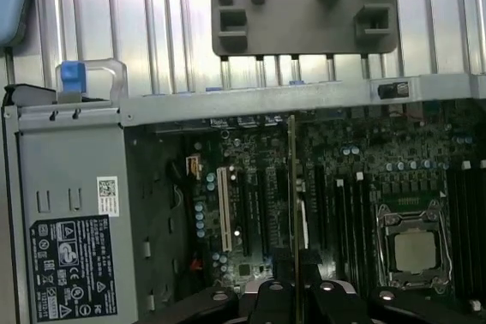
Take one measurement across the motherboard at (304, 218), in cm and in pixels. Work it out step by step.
Actual span ≈ 31.5 cm
Edge pixels: (194, 226), (485, 207)
Span in pixels = √((485 − 194)² + (226 − 207)²) = 292 px
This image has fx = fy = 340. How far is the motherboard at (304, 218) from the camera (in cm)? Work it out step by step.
Depth = focal length × actual span ÷ span in pixels = 340 × 31.5 ÷ 292 = 36.7 cm
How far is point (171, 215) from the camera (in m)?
0.309
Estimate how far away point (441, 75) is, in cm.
21.6
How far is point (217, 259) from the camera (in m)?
0.356
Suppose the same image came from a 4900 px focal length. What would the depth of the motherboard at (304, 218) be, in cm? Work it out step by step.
Depth = focal length × actual span ÷ span in pixels = 4900 × 31.5 ÷ 292 = 528.6 cm
